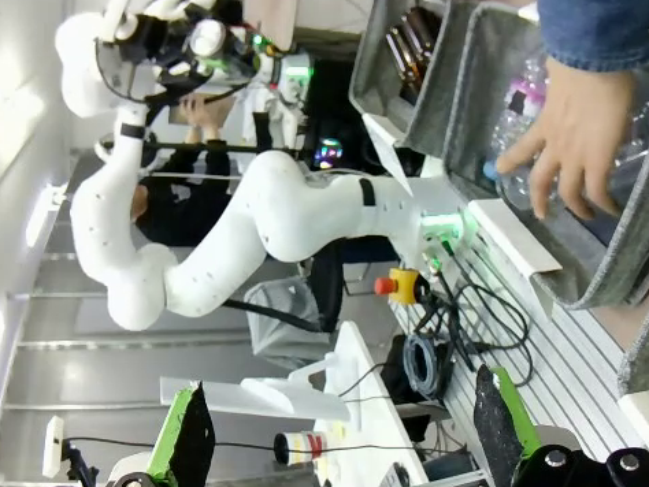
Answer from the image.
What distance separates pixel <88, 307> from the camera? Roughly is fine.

375 cm.

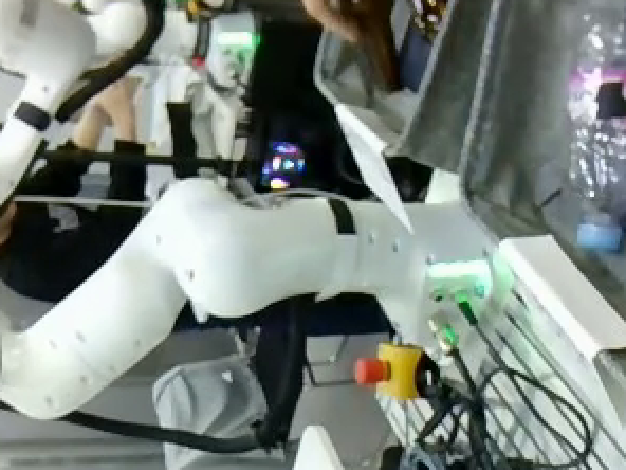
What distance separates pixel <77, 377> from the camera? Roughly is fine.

82 cm.

